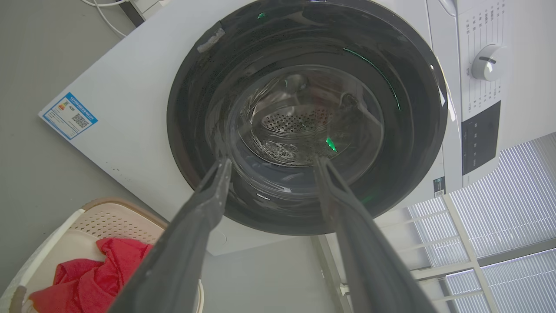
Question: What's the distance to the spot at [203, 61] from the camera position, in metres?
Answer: about 0.328 m

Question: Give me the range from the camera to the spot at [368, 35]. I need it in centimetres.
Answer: about 30.4 cm

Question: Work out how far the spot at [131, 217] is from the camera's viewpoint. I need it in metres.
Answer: about 0.442 m

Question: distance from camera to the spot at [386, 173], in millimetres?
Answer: about 447 mm

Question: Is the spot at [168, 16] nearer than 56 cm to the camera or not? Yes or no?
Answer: yes

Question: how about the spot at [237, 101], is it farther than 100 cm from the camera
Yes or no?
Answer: no

